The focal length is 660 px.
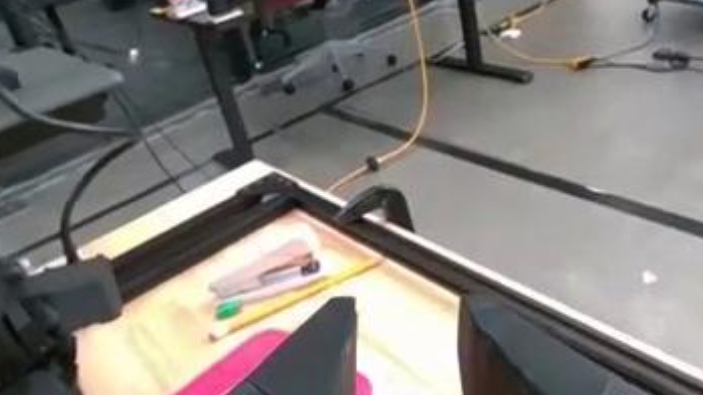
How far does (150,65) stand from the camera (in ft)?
12.059

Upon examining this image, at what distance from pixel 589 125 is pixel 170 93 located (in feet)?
7.570

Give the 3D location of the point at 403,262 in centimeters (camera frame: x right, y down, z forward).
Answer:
(5.3, 6.6, 65.7)

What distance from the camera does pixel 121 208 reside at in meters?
3.017

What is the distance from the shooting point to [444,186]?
257.6 cm

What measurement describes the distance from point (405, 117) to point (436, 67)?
2.264 ft

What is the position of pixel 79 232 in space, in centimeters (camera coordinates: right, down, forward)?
(-120.6, 15.7, 288.1)

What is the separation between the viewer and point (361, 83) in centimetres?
380.5

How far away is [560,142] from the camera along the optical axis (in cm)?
268.9

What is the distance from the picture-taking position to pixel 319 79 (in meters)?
4.008

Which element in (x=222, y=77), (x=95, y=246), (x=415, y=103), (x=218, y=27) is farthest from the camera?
(x=415, y=103)

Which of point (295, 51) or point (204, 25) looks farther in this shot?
point (295, 51)

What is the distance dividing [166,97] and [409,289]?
11.155 ft

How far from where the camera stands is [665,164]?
237.2 centimetres

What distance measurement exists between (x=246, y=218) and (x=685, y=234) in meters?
1.664

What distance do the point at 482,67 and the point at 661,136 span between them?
121.0 cm

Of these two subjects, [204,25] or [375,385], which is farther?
[204,25]

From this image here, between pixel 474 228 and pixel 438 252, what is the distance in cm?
166.7

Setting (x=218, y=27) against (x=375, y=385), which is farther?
(x=218, y=27)

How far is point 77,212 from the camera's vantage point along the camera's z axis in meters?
3.073

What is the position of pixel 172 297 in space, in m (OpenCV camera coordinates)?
(-0.193, 0.107, 0.700)

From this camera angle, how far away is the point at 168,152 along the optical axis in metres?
3.472

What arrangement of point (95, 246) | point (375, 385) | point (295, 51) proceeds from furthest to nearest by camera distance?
point (295, 51) > point (95, 246) > point (375, 385)
